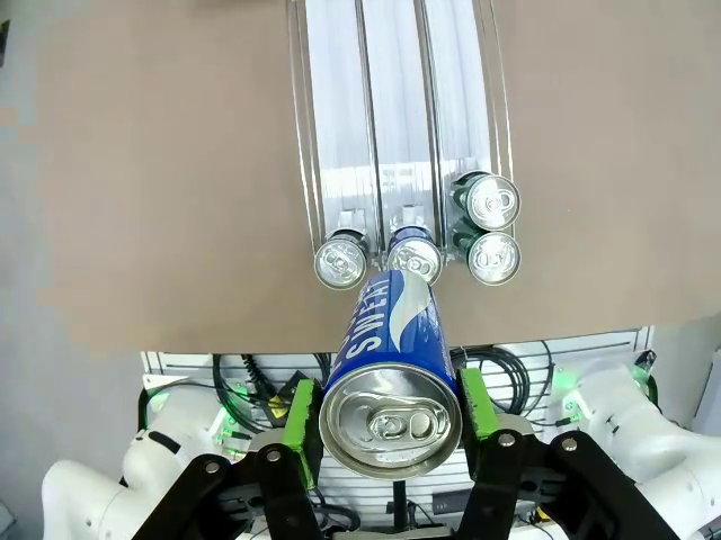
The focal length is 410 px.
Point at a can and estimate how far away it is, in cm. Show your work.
Pixel: (414, 252)
Edges: (390, 242), (441, 261)
Size in the image = sqrt((441 - 390)^2 + (261 - 242)^2) = 54 px
Physical size ≈ 5.2 cm
Depth = focal length * physical size / size in the image = 410 * 5.2 / 54 = 39.5 cm
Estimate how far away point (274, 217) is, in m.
0.521
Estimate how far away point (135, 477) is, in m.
0.509
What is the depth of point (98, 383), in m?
1.675
